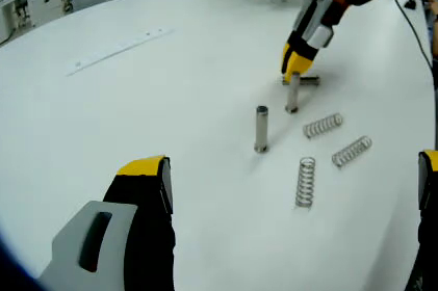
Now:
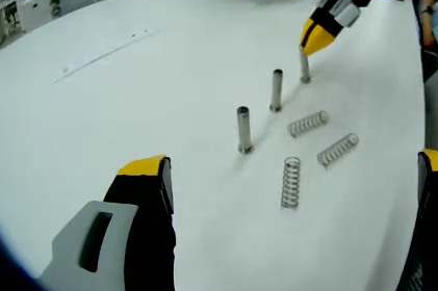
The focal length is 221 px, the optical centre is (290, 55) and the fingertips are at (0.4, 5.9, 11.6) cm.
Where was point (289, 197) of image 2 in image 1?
[303, 196]
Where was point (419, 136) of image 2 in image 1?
[430, 141]
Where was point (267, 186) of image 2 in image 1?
[281, 186]
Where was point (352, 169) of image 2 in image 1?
[364, 171]
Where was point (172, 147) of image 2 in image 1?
[180, 146]
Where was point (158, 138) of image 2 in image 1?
[169, 137]
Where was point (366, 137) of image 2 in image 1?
[378, 140]
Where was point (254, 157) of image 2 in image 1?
[269, 157]
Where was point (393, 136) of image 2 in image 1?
[403, 140]
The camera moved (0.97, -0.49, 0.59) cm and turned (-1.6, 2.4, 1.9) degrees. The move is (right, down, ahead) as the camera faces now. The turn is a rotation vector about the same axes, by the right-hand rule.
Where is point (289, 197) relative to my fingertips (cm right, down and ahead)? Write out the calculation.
Same point in image 1: (303, 196)
Lens distortion: significant, but it mostly cancels in the depth
Without the rotation = (303, 196) rotated by (1.6, -2.4, -1.9) degrees = (298, 187)
Disparity in y = 187 − 197 = -10 px
Pixels from centre = 187 − 55 = 132 px
Depth = (focal length × move down − pixels from centre × move ahead) / disparity = (221 × (-0.49) − 132 × 0.59) / (-10) = (-108.29 − 77.88) / (-10) = -186.17 / (-10) = 18.6 cm
Right of the camera ≈ -0.1 cm
Down from the camera ≈ 14.1 cm
From the fingertips = (right, down, depth) − fingertips = (-0.1, 14.1, 18.6) − (0.4, 5.9, 11.6) = (-0.5, 8.2, 7.0) cm
Between the fingers? no
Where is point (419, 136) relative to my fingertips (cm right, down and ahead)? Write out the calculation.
Same point in image 1: (430, 141)
Lens distortion: too large to triangulate
Depth ≈ 25.4 cm
Right of the camera ≈ 17.9 cm
Down from the camera ≈ 11.3 cm
From the fingertips = (right, down, depth) − fingertips = (17.9, 11.3, 25.4) − (0.4, 5.9, 11.6) = (17.5, 5.4, 13.8) cm
Between the fingers? no
